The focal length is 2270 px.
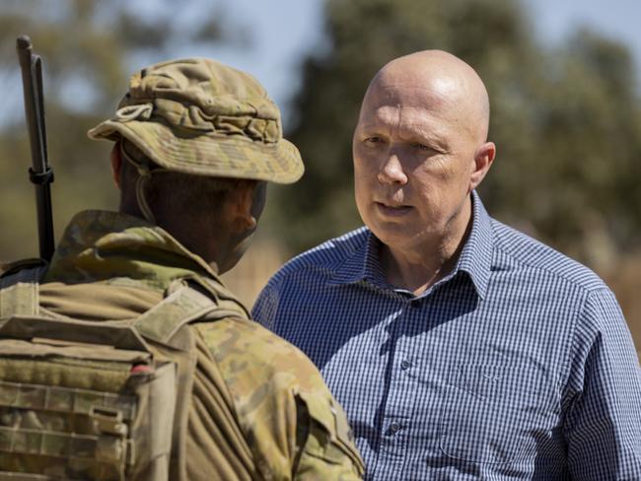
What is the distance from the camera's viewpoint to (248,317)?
18.1 ft

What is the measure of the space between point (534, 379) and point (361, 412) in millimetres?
606

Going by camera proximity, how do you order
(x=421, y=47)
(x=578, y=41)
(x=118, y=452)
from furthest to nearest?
(x=578, y=41) → (x=421, y=47) → (x=118, y=452)

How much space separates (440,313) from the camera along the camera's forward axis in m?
7.60

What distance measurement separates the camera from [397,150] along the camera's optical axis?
777 cm

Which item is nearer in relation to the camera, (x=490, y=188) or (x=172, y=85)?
(x=172, y=85)

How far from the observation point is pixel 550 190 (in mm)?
67250

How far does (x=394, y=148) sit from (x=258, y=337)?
8.70ft

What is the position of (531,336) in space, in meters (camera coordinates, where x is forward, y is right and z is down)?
(7.36, 0.68, 0.31)

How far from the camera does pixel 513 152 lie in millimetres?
62594

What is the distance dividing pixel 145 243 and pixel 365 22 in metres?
57.2

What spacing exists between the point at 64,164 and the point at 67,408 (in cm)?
7486

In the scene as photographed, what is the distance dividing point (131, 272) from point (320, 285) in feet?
9.75

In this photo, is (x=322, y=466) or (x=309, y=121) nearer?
(x=322, y=466)

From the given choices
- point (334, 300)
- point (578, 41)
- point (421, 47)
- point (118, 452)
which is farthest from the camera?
point (578, 41)

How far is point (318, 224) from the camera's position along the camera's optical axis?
60.3m

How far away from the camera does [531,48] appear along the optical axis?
6481 centimetres

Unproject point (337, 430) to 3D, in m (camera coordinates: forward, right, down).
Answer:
(5.15, 0.04, 0.43)

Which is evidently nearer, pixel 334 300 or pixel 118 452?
pixel 118 452

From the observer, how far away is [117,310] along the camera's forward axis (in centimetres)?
512

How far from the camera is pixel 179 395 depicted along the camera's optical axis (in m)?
4.97

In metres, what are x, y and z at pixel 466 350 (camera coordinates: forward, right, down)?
(7.40, 0.48, 0.36)

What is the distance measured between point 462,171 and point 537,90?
5682 centimetres
